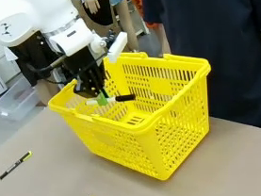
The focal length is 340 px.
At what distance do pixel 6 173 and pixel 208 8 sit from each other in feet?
2.507

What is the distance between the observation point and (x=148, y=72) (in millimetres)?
892

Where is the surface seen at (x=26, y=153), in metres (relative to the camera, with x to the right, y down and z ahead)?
(-0.340, 0.173, 1.071)

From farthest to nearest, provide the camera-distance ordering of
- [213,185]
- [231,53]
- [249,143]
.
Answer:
[231,53] → [249,143] → [213,185]

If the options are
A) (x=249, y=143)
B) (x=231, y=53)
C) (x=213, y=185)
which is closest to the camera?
(x=213, y=185)

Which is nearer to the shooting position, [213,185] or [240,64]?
[213,185]

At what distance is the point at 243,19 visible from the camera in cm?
78.6

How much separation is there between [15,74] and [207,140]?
152.89 inches

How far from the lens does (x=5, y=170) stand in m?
1.034

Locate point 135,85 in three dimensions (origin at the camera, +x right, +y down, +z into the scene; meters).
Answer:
(0.013, -0.036, 0.957)

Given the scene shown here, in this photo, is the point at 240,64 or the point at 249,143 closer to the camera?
the point at 249,143

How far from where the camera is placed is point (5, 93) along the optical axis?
12.832 feet

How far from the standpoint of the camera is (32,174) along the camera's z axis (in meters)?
0.956

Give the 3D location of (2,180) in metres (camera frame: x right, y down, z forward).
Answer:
(-0.400, 0.245, 0.988)

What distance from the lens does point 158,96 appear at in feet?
2.982

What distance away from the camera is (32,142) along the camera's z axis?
110.8 centimetres

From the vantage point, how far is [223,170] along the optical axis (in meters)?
0.709

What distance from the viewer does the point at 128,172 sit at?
817mm

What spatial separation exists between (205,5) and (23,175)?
69.6 centimetres

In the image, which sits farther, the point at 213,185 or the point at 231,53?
the point at 231,53

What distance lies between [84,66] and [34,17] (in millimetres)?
145

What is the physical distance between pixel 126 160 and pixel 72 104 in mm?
222

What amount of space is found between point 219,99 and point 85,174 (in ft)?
1.387
